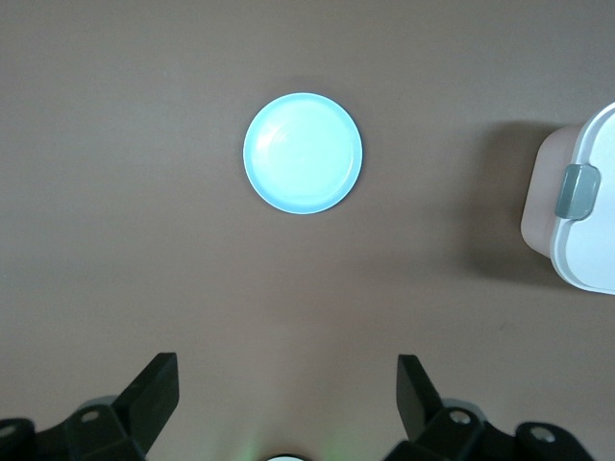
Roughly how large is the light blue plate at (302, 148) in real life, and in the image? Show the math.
True span ≈ 18.4 cm
Edge pixels: (303, 93), (303, 213)
Apparent span = 213 - 93 = 120 px
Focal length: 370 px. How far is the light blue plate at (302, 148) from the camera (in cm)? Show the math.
Distance from the camera = focal length × true span / apparent span = 370 × 18.4 / 120 = 56.7 cm
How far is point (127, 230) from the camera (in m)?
0.635
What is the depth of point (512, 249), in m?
0.611
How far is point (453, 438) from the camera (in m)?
0.095
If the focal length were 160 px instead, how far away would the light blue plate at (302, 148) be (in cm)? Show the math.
Distance from the camera = focal length × true span / apparent span = 160 × 18.4 / 120 = 24.5 cm
